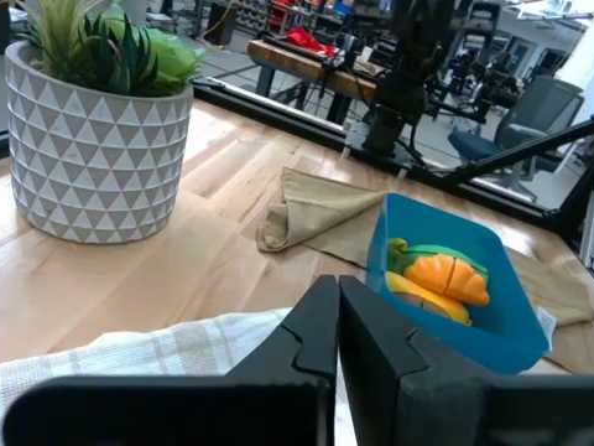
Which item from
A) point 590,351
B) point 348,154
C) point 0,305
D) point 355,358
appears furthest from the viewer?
point 348,154

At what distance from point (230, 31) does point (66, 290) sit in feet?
19.317

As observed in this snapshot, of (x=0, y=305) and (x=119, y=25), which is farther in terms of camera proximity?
(x=119, y=25)

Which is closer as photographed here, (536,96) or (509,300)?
(509,300)

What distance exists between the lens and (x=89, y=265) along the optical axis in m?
0.302

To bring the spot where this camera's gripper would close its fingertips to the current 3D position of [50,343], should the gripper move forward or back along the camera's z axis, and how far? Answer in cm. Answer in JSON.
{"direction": "forward", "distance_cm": 13.2}

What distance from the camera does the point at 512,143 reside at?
2.611m

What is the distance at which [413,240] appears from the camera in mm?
432

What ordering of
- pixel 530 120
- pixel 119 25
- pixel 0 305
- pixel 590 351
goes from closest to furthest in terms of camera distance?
pixel 0 305
pixel 119 25
pixel 590 351
pixel 530 120

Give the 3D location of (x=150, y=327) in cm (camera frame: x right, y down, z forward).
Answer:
(-9.9, 7.1, 27.3)

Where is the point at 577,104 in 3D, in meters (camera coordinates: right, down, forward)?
(2.034, -0.858, 2.838)

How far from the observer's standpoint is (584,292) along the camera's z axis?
1.684 feet

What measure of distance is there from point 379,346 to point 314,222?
36.8 cm

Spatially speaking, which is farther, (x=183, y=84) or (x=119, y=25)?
(x=183, y=84)

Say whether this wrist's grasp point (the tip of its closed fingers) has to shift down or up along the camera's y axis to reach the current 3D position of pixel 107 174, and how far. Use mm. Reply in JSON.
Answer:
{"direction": "up", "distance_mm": 55}

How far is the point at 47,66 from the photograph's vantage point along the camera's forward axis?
27.1 centimetres

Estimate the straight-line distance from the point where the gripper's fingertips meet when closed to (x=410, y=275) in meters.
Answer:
0.257

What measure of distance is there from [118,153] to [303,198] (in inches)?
10.30

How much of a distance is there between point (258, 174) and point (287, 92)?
1862 millimetres

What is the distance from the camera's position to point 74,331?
0.253 metres

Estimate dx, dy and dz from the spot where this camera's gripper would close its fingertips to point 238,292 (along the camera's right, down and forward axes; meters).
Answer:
(-0.061, 0.037, 0.220)

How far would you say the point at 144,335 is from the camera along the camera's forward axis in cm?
22.5

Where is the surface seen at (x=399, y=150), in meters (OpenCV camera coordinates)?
(0.188, -0.133, 0.735)

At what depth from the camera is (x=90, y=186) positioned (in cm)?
29.2

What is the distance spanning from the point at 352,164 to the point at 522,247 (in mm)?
300

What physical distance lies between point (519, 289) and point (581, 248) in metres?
0.417

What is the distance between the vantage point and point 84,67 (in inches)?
10.62
